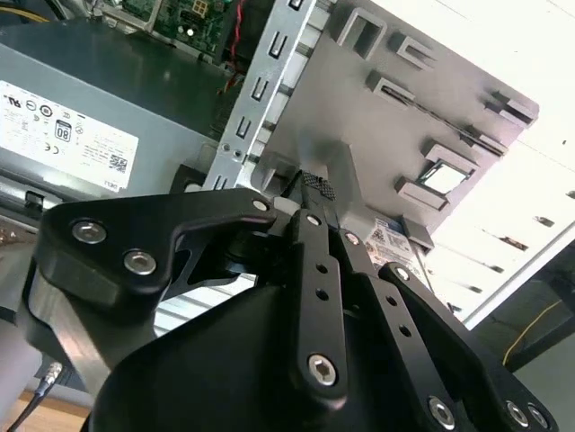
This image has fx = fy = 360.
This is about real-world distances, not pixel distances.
distance between the point at 273,90 and the point at 550,301 - 1886 mm
camera-to-point at 550,301 distance - 1570 mm
the point at 306,98 z-depth - 339 mm
nearer the camera, the point at 91,131 or the point at 102,312 - the point at 102,312
foreground pick, the point at 273,90 vs the point at 503,148 - the point at 273,90
camera range to the point at 412,158 - 364 mm
